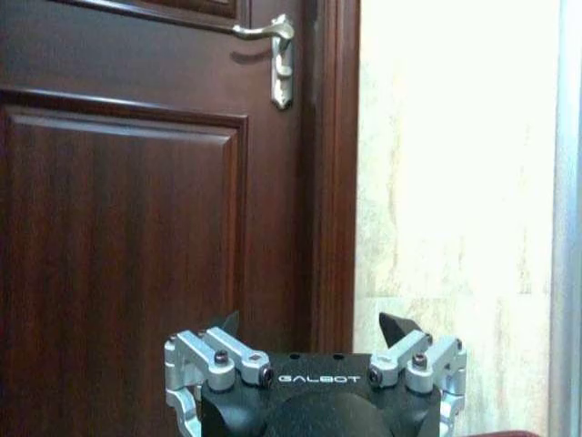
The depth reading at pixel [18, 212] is 51.6 centimeters.
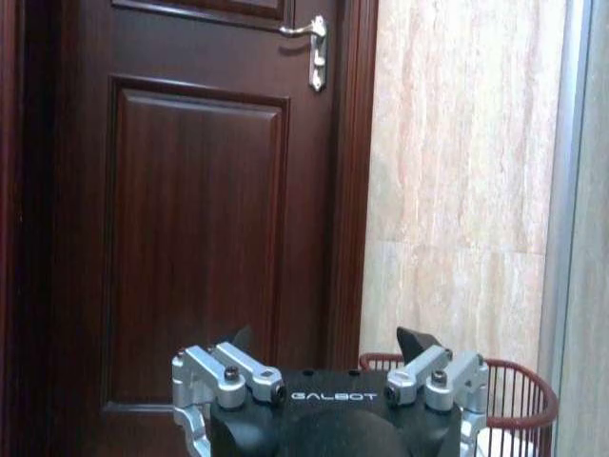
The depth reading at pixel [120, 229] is 78.1 centimeters.
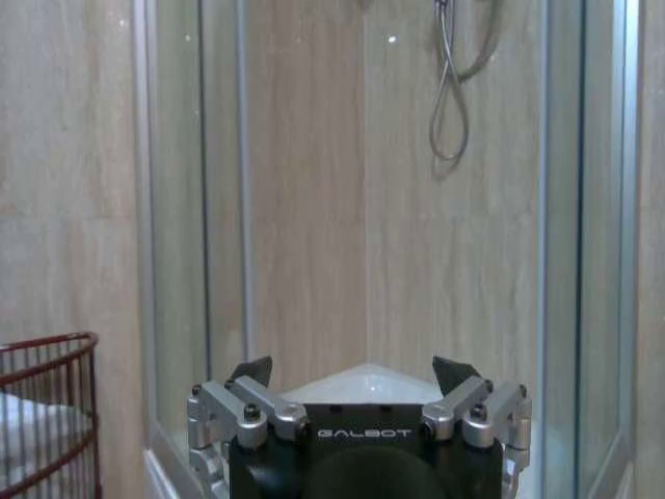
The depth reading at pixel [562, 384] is 58.8 centimeters.
